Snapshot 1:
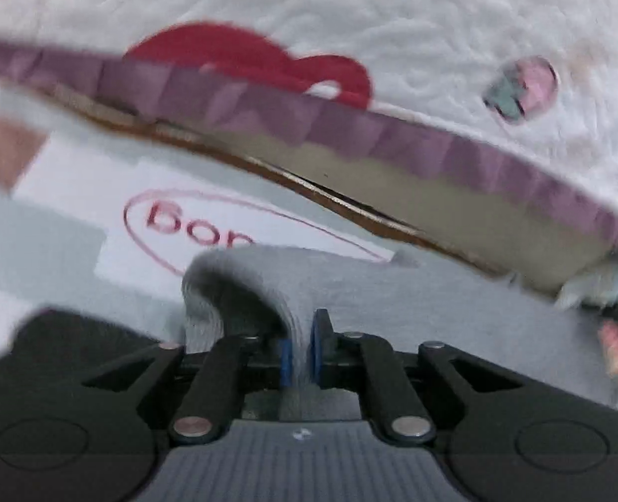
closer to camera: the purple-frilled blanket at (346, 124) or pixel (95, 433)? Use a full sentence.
Checking the purple-frilled blanket at (346, 124) against pixel (95, 433), the one with less depth is pixel (95, 433).
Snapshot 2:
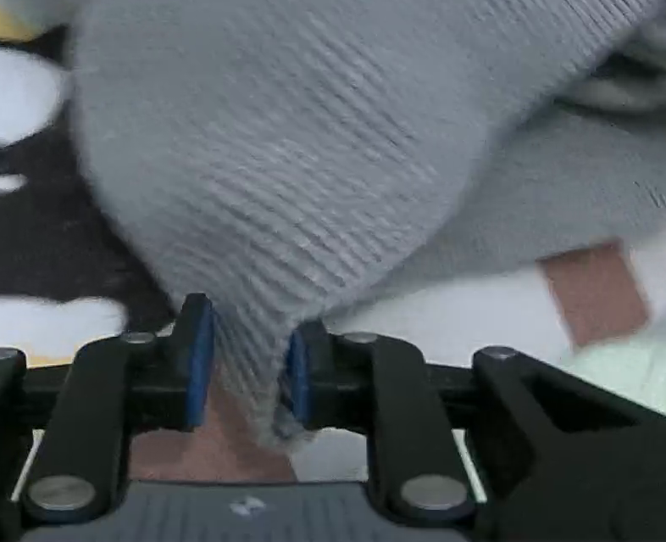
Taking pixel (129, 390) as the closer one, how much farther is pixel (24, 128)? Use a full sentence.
Measured from the camera, pixel (24, 128) sits behind pixel (129, 390) by 8.8 centimetres.
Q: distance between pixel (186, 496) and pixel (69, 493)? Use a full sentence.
Pixel (69, 493) lies at a distance from pixel (186, 496) of about 1.3 centimetres.
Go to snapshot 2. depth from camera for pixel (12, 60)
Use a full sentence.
The estimated depth of pixel (12, 60) from the camera is 18.4 centimetres.
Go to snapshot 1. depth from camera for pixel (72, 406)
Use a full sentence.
Pixel (72, 406) has a depth from the camera of 6.0 centimetres.
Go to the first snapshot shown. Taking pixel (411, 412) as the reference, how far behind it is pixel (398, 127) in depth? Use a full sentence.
The distance from the camera to pixel (398, 127) exceeds that to pixel (411, 412) by 22.1 centimetres.
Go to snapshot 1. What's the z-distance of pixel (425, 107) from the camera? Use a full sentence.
The distance between the lens and pixel (425, 107) is 27.5 centimetres.
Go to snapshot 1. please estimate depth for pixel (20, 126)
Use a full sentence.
The distance from the camera to pixel (20, 126) comes out to 20.6 centimetres.
